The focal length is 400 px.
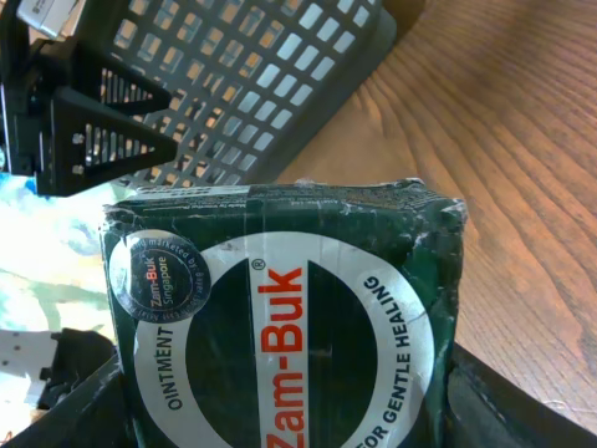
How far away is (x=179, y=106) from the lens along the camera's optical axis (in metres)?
0.415

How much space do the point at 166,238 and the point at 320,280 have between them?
0.090 ft

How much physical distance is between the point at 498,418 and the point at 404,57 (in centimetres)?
40.0

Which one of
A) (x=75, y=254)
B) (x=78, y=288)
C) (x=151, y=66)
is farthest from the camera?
(x=78, y=288)

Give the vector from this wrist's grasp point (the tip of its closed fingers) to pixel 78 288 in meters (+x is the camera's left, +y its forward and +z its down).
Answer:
(0.606, 0.992, 0.145)

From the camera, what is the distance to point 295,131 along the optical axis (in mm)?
482

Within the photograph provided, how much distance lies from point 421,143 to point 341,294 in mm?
299

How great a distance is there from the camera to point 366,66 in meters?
0.438

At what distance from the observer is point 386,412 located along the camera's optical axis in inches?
3.02

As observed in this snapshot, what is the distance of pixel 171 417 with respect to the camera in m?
0.076

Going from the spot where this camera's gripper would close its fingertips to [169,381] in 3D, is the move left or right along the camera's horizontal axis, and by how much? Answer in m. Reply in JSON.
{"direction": "left", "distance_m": 0.018}

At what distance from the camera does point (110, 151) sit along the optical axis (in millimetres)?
256

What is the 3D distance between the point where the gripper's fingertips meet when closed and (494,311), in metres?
0.192

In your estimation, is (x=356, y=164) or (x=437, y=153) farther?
(x=356, y=164)

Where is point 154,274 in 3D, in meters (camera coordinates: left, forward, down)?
(0.025, 0.069, 0.009)

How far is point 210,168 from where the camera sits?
1.606 ft

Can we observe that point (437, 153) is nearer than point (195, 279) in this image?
No

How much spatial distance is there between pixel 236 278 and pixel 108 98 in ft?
1.029

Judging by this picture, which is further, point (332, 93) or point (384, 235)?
point (332, 93)

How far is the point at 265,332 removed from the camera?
7.3 cm

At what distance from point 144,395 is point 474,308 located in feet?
0.739

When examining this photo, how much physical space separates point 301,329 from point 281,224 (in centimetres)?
2.0

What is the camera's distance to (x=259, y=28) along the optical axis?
1.232ft

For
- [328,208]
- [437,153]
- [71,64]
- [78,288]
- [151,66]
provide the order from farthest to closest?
[78,288] → [151,66] → [437,153] → [71,64] → [328,208]

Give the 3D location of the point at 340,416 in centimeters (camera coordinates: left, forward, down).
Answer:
(-0.8, 7.7, 3.6)

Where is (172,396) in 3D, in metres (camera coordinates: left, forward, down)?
(0.024, 0.075, 0.033)

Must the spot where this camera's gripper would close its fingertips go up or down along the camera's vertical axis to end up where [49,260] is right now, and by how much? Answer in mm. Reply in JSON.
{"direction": "down", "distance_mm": 60}
